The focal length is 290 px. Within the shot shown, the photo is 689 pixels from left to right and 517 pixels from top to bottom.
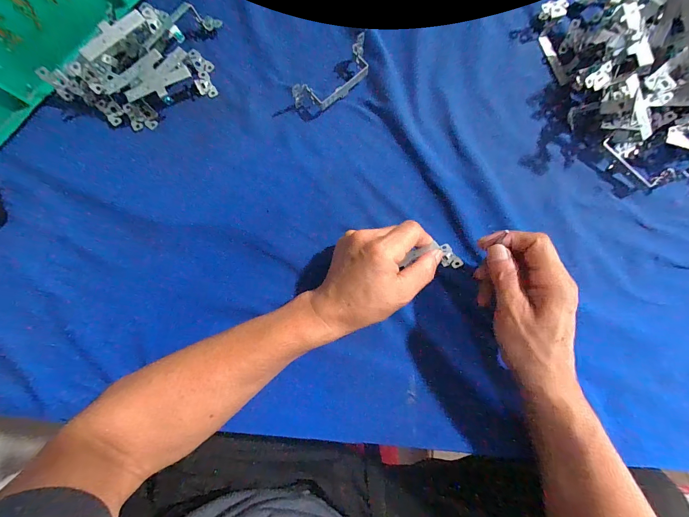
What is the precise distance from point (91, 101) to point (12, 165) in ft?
0.366

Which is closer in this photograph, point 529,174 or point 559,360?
point 559,360

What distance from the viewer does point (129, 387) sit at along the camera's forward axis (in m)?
0.244

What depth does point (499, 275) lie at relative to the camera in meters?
0.259

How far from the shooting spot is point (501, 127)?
0.347 metres

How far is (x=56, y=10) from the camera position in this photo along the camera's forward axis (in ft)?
1.004

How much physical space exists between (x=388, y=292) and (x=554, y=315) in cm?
13.1

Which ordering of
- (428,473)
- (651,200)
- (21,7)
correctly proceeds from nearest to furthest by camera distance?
(21,7) → (651,200) → (428,473)

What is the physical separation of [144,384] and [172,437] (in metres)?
0.050

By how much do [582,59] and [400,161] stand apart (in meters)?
0.241

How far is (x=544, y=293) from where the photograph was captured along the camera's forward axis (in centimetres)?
23.8

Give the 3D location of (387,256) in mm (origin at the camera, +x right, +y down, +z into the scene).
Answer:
(36, -2, 248)

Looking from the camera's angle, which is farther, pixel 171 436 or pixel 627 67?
pixel 627 67

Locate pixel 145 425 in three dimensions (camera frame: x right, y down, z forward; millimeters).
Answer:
(-160, 134, 236)

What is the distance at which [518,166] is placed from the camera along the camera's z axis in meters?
0.342

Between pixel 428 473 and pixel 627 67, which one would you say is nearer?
pixel 627 67

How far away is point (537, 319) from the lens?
237 millimetres

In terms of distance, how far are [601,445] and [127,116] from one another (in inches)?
22.18

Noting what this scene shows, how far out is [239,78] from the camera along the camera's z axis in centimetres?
35.5

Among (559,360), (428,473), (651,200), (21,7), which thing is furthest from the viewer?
(428,473)

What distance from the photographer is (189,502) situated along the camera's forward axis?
0.328m

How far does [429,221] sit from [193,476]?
1.334 feet

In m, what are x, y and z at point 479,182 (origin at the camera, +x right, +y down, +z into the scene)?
(0.155, -0.088, 0.339)
